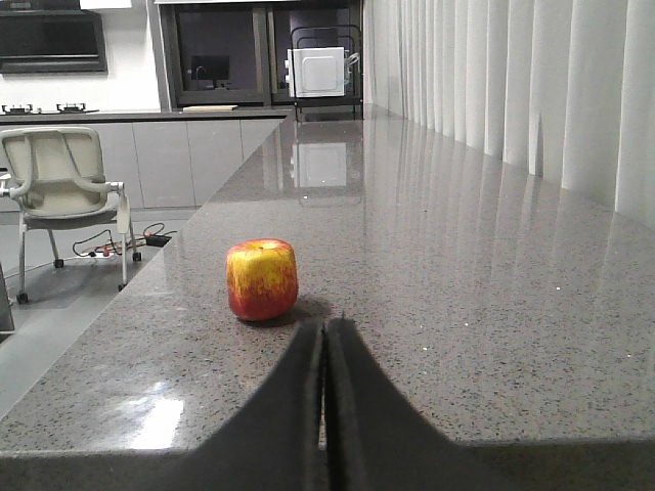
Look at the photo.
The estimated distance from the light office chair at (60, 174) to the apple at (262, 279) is 2453 mm.
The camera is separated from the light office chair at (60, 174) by 2511 mm.
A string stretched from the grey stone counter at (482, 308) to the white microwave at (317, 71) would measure 2475 mm.
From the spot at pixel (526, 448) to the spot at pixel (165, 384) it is 242 mm.
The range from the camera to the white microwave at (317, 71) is 2749 mm.
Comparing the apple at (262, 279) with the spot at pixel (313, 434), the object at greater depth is the apple at (262, 279).
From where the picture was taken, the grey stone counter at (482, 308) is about 466 mm away.
